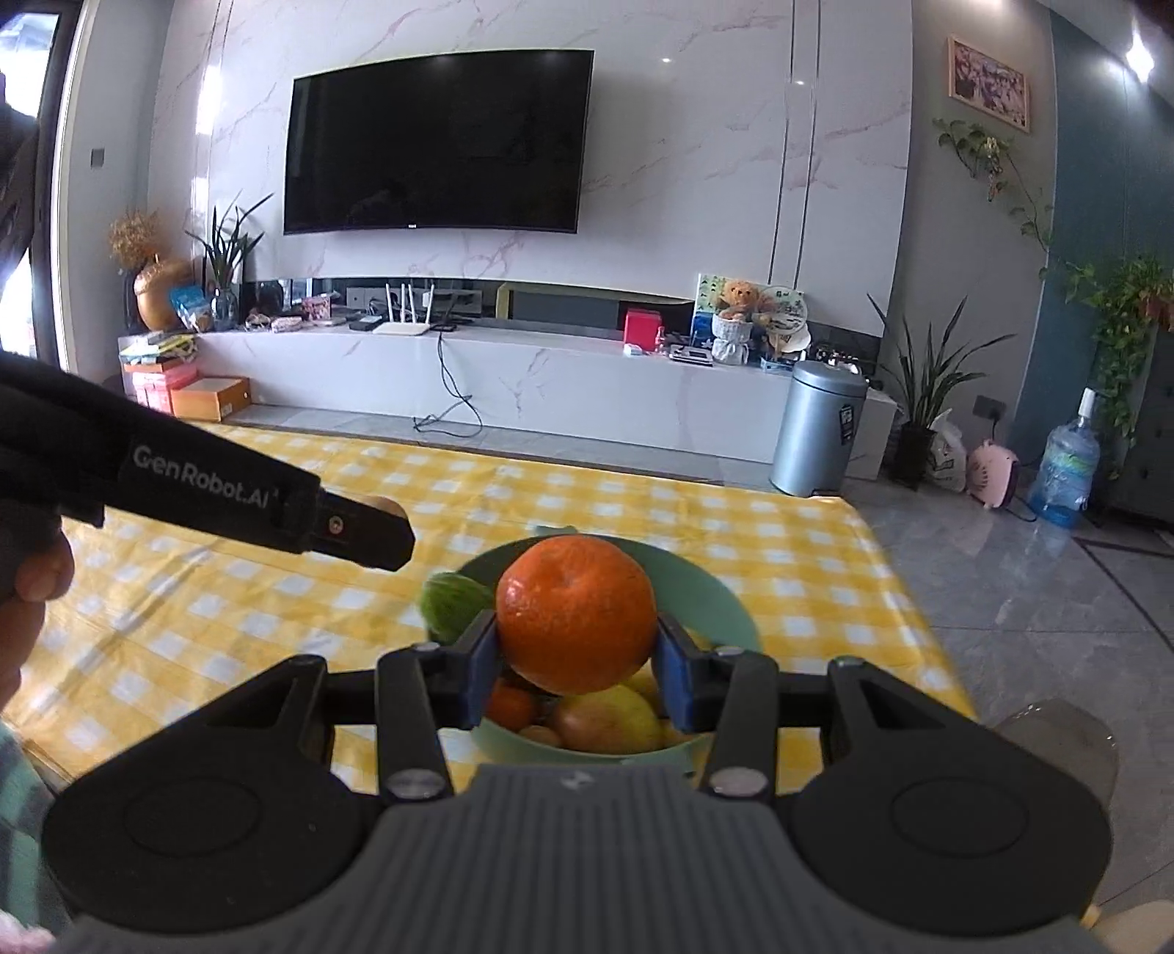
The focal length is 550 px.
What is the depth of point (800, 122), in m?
1.535
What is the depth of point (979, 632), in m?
1.078
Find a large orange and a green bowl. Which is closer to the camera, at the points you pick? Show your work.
Large orange: at (577, 604), depth ≈ 12.9 cm
Green bowl: at (690, 594), depth ≈ 37.6 cm
Depths: 12.9 < 37.6
Closer: large orange
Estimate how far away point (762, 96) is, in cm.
151.1
